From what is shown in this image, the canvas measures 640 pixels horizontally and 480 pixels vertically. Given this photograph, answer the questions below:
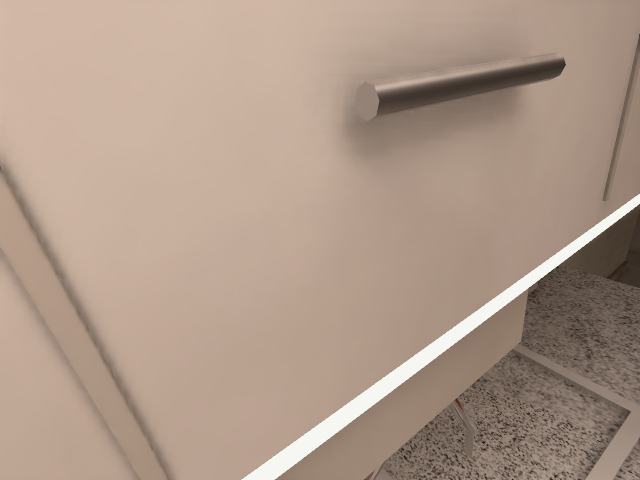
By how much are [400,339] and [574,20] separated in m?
0.35

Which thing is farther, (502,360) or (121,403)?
(502,360)

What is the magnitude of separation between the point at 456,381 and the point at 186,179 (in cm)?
47.7

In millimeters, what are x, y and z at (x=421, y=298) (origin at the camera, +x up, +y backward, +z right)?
(-54, -302, 93)

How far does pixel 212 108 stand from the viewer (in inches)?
6.30

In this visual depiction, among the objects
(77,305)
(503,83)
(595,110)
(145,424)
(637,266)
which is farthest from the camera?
(637,266)

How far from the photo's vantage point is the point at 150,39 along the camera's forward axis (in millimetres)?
139

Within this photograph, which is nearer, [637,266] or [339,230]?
[339,230]

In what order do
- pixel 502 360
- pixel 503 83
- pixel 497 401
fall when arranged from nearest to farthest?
pixel 503 83
pixel 497 401
pixel 502 360

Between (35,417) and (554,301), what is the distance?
5.903 ft

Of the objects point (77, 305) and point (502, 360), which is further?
point (502, 360)

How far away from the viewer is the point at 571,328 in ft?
4.35

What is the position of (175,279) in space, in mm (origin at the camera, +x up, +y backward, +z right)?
(-21, -173, -76)

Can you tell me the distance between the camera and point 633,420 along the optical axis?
95.2cm

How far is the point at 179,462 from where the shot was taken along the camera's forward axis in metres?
0.21

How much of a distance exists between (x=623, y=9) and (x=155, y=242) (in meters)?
0.53

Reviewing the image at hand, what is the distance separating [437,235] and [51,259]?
0.27 meters

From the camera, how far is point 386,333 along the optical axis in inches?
11.32

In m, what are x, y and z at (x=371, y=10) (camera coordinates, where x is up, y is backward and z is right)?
(0.135, -0.193, 0.030)

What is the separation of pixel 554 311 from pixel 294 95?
5.466 feet

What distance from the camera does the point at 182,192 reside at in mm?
163

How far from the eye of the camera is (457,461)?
93.7cm

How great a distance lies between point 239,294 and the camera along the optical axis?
0.20 meters
